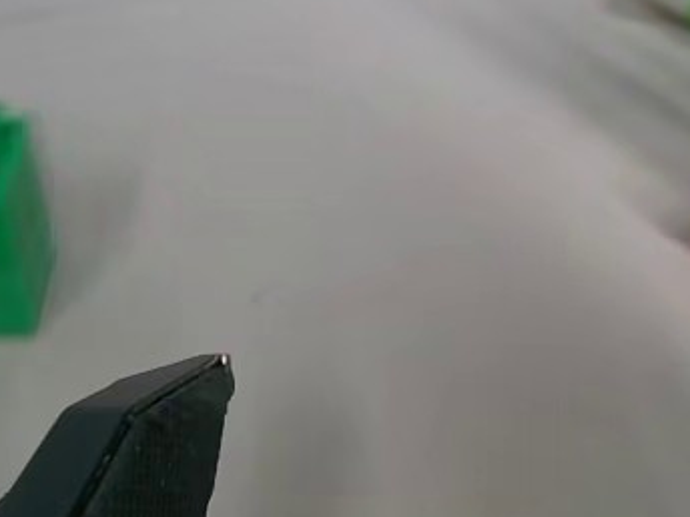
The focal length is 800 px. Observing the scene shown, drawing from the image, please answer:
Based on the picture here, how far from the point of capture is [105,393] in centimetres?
8.4

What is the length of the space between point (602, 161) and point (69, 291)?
6.83 inches

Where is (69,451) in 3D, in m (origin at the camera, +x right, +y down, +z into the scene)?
(-0.024, 0.017, 0.072)

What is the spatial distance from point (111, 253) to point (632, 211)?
155mm

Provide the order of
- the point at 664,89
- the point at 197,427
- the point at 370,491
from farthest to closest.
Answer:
the point at 664,89, the point at 370,491, the point at 197,427

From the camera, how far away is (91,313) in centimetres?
18.9

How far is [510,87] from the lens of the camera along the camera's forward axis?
0.300m

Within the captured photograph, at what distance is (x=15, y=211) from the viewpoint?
169mm

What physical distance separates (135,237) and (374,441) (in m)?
0.087

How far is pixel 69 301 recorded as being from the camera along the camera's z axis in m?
0.191

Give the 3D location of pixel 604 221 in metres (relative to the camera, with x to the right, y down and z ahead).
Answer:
(0.080, -0.012, 0.240)

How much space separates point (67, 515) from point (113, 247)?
149 mm

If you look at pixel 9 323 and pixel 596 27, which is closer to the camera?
pixel 9 323

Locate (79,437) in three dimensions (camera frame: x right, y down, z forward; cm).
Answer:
(-2.4, 1.6, 7.4)

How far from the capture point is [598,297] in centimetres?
21.2

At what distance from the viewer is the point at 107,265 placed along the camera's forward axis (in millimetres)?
201

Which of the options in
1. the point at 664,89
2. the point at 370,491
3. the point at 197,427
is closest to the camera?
the point at 197,427

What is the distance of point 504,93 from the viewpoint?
29.5 cm

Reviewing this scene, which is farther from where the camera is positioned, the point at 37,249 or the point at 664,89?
the point at 664,89

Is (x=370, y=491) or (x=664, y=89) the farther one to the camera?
(x=664, y=89)

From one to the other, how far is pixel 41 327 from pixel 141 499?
0.122 meters

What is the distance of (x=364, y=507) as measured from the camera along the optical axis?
0.489 feet

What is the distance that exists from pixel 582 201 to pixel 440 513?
5.15 inches
